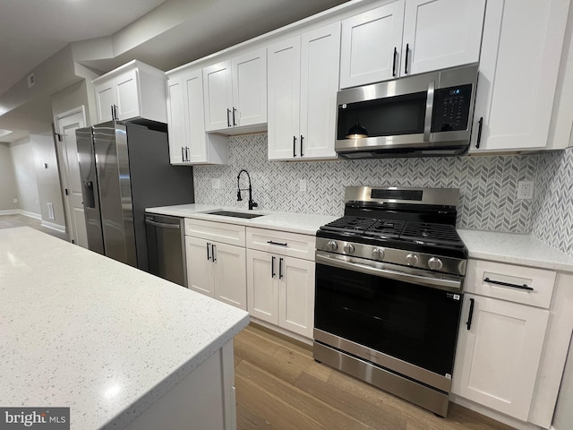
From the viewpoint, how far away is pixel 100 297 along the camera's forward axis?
2.33ft

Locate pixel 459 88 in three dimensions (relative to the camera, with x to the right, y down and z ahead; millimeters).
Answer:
(972, -710, 1338)

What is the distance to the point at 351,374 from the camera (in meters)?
1.57

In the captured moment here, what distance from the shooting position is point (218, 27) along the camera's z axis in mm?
2174

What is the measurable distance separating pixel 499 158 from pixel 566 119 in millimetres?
392

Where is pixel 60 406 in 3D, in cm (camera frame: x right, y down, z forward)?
(-35, 29, 37)

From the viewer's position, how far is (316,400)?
142 cm

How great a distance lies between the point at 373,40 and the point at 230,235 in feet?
5.74

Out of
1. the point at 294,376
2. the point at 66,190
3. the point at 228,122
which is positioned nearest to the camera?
the point at 294,376

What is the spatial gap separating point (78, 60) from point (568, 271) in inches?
185

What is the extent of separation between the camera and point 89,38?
281 cm

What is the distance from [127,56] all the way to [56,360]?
3.44 meters

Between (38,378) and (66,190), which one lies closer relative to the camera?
(38,378)

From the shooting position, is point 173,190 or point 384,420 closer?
point 384,420

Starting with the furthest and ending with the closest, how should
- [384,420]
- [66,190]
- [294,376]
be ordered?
[66,190], [294,376], [384,420]

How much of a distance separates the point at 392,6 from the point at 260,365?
8.24 ft

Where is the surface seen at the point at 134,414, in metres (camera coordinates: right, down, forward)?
(-0.24, 0.32, 0.38)

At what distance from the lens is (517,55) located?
1248mm

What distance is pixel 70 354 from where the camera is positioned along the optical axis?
48 centimetres

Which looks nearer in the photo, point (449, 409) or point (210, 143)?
point (449, 409)

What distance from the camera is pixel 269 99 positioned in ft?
6.66

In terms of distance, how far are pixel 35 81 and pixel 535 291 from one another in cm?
591

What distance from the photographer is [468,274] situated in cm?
122
